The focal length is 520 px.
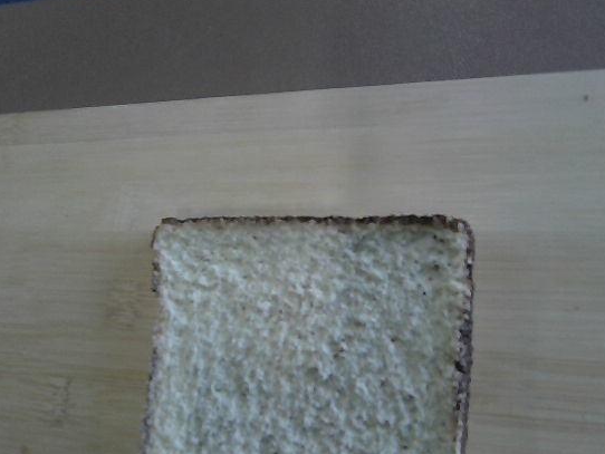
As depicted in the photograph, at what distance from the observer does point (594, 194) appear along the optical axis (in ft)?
0.53

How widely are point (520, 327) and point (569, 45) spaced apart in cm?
10.3

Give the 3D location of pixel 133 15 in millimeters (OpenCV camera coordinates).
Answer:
(-78, -97, 242)

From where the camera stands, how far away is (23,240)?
220 mm

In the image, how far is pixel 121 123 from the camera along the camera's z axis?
22.0 centimetres

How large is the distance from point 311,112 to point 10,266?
0.461 feet

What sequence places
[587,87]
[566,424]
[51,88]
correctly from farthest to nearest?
[51,88] → [587,87] → [566,424]

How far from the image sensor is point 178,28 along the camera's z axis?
0.765 ft

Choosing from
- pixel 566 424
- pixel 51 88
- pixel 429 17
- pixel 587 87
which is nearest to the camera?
pixel 566 424

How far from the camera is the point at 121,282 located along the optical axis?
0.662ft

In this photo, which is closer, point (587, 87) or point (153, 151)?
point (587, 87)

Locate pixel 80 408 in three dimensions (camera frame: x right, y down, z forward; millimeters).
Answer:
(-83, 69, 195)

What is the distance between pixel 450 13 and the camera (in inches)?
7.80

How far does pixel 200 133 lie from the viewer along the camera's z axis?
207 millimetres

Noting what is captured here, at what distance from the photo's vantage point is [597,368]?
5.88 inches

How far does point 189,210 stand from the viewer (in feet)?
0.66

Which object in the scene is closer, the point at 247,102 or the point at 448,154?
the point at 448,154

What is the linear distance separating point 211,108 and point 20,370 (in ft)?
0.42

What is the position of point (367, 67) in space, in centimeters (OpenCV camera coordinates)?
(2.6, -6.2, 20.3)

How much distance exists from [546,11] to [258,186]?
4.87 inches

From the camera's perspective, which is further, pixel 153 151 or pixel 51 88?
pixel 51 88

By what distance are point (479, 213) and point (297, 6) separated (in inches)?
4.62
